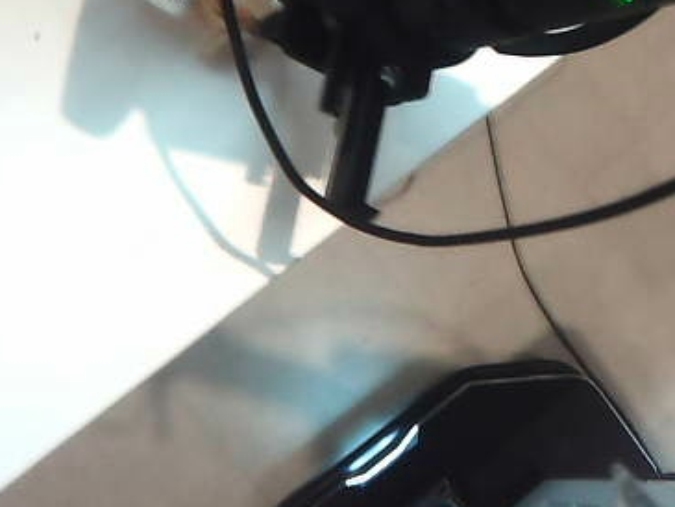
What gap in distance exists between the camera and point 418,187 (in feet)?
3.69

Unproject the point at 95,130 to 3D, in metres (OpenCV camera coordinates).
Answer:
(-0.103, -0.053, 0.360)

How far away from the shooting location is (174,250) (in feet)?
1.18

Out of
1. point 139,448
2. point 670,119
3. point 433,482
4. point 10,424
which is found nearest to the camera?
point 10,424

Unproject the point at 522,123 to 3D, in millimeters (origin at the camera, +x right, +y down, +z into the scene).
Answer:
(261, -184, 1166)

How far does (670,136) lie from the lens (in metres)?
1.21

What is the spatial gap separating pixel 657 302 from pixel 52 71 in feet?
3.28

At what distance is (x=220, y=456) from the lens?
1042 millimetres

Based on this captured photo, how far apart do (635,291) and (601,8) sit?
3.317 feet

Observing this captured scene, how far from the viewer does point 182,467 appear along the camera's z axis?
103.5 cm

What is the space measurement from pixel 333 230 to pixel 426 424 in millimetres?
618

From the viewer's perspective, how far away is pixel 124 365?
1.145ft

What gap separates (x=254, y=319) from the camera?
1066mm

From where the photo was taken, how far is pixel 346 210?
290 millimetres

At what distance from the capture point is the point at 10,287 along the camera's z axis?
34.6 centimetres

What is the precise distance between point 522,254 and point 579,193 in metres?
0.13

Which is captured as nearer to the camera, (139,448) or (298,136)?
(298,136)

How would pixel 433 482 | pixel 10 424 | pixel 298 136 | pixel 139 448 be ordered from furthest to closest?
1. pixel 139 448
2. pixel 433 482
3. pixel 298 136
4. pixel 10 424

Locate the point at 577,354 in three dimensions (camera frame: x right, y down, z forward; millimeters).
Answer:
(324, 135, 1136)

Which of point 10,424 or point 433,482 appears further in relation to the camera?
point 433,482

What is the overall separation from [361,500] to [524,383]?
0.738 feet

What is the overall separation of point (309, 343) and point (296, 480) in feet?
0.54

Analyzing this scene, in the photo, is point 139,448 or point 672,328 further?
point 672,328
